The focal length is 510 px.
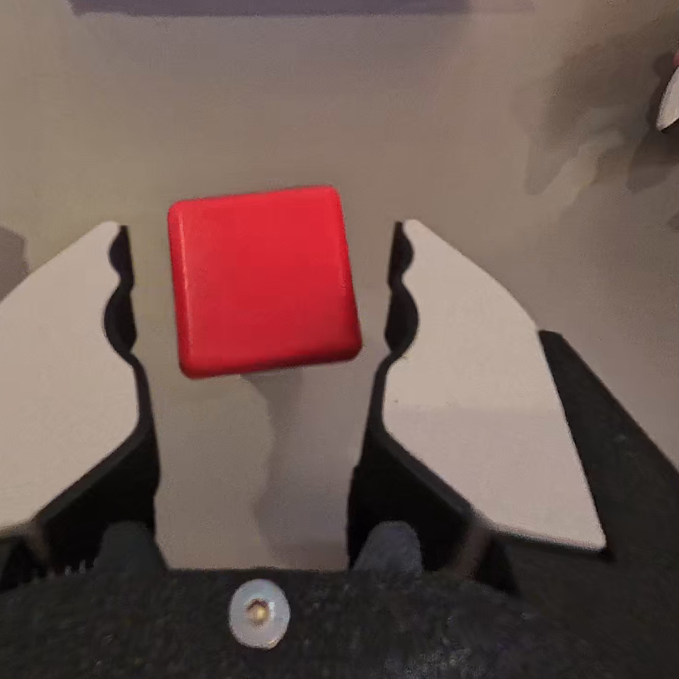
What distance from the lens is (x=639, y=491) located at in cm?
7.4

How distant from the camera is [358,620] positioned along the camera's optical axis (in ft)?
0.178

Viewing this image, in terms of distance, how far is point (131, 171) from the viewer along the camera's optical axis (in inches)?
10.56

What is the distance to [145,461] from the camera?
0.236 feet

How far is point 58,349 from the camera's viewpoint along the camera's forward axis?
7.9 centimetres

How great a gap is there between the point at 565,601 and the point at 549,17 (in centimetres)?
35.8

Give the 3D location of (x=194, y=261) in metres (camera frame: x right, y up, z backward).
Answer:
(-0.034, 0.019, -0.111)

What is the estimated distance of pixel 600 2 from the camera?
319 millimetres

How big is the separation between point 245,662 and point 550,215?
0.306 metres

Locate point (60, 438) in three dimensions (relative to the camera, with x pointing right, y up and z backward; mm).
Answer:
(-39, -13, -68)

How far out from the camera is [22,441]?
0.067m

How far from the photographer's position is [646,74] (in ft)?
1.055

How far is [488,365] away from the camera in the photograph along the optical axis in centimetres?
8.8

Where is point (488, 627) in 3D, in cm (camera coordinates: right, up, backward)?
(1.3, -2.6, -5.6)
